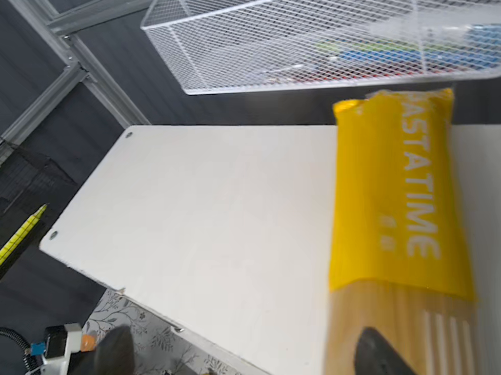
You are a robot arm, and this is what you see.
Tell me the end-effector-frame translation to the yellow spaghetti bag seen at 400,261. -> Right by 7.8 cm, down by 3.9 cm, forward by 7.4 cm.
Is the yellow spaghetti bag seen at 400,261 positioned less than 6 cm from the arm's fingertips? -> No.
